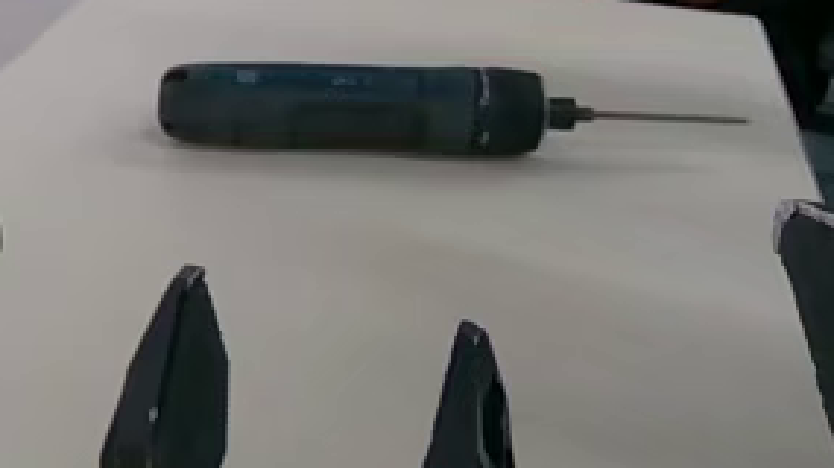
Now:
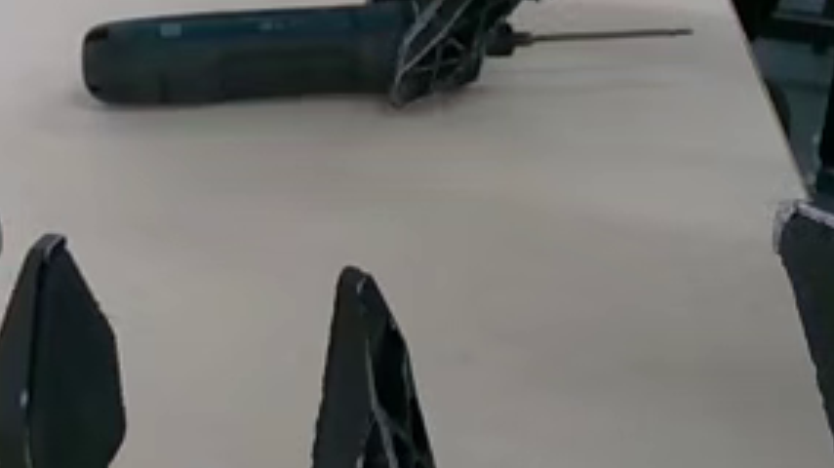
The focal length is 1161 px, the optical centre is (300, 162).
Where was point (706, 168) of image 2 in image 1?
[757, 255]
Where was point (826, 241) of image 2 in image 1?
on the gripper
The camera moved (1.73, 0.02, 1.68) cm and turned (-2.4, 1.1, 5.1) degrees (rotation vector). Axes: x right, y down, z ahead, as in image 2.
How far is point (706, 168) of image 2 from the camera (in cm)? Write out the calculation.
Same point in image 1: (757, 255)
Lens distortion: small
Without the rotation = (757, 255) rotated by (2.4, -1.1, -5.1) degrees = (735, 166)
Disparity in x = 735 - 706 = 29 px
Pixels from centre = 735 - 300 = 435 px
Depth = (focal length · move right - pixels from centre · move ahead) / disparity = (1161 · 1.73 - 435 · 1.68) / 29 = (2008.53 - 730.8) / 29 = 1277.73 / 29 = 44.1 cm
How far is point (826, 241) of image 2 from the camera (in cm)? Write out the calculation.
Same point in image 1: it moves with the camera, so can't triangulate
Depth ≈ 8.6 cm
